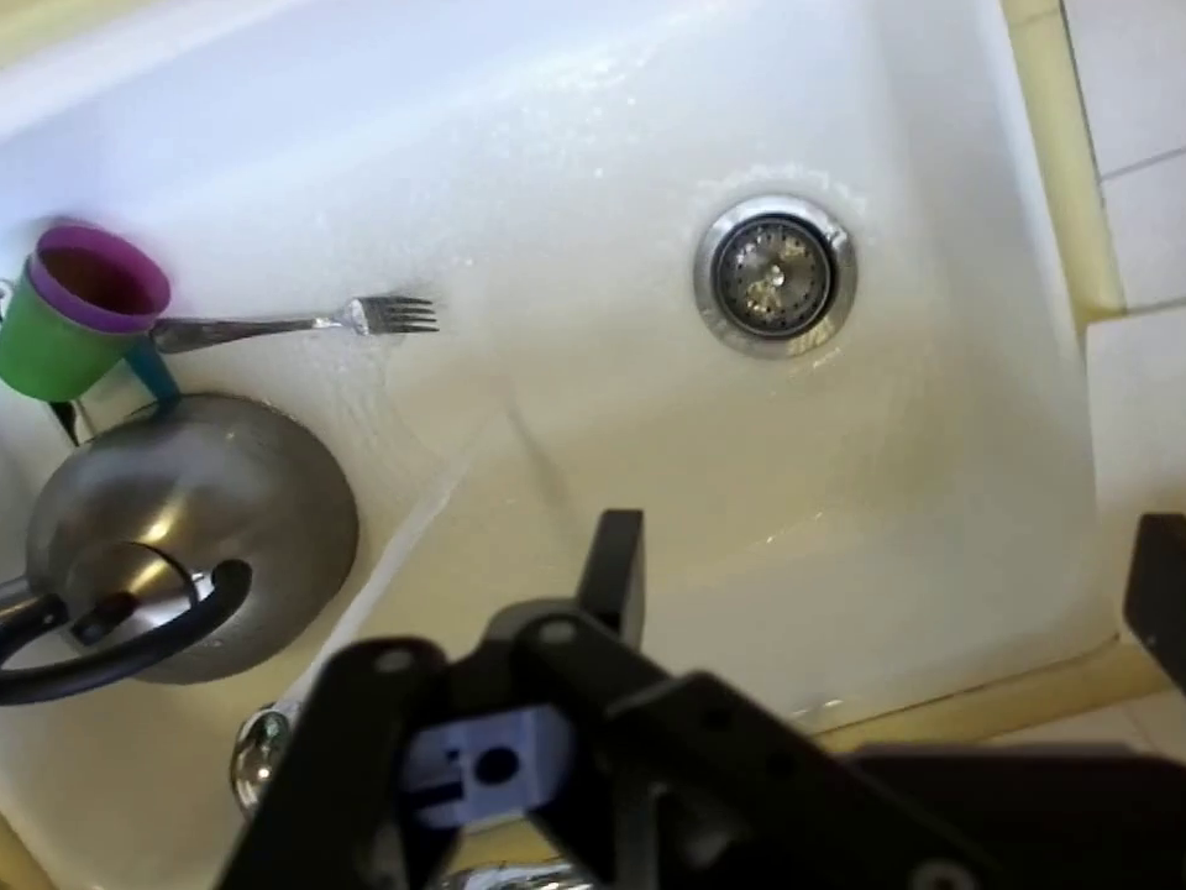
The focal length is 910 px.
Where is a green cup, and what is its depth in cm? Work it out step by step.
Location: (89, 300)
Edge pixels: (29, 395), (123, 240)
Span in pixels = sqrt((123 - 29)**2 + (395 - 240)**2) = 181 px
True span ~ 11.8 cm
Depth = focal length * true span / span in pixels = 910 * 11.8 / 181 = 59.3 cm
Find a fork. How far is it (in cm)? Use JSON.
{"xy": [391, 313], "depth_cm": 62.2}
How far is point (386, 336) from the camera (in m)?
0.629
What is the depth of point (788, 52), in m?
0.560
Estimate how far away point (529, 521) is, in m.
0.677
